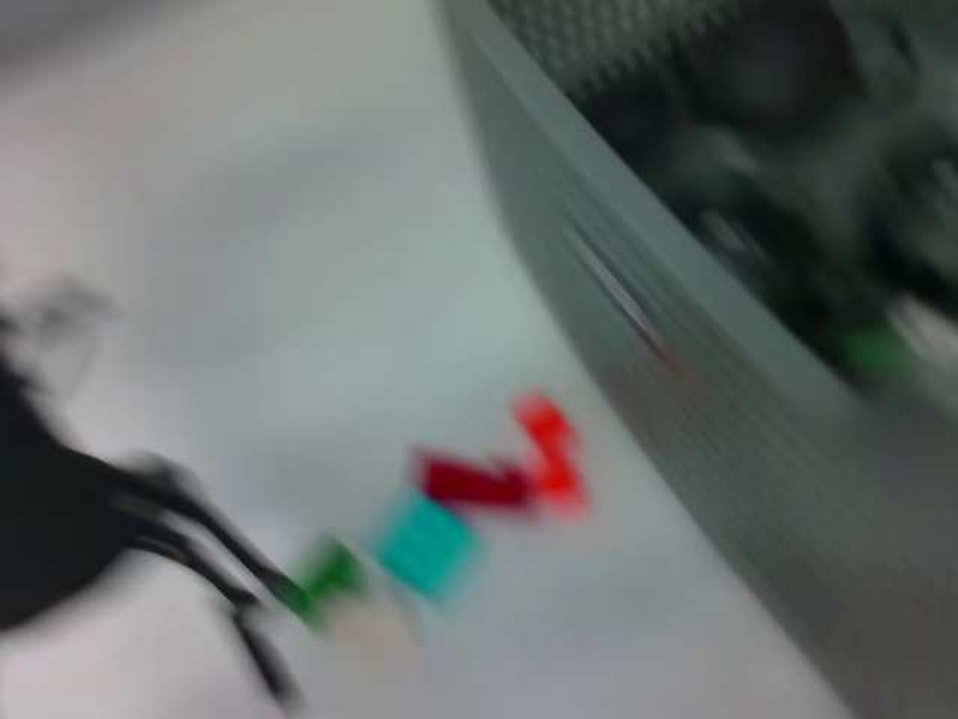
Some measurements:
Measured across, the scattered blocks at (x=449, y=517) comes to 42 mm.
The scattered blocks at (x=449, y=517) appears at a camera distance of 392 mm.
